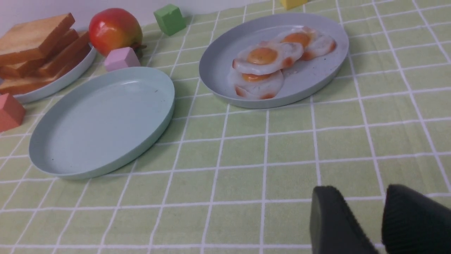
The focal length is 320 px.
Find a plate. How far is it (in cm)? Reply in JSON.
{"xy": [107, 121], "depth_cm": 41.5}
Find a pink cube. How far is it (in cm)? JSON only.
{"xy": [121, 59], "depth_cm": 45.2}
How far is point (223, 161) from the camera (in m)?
0.32
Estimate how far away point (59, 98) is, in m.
0.49
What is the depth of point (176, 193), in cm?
30.6
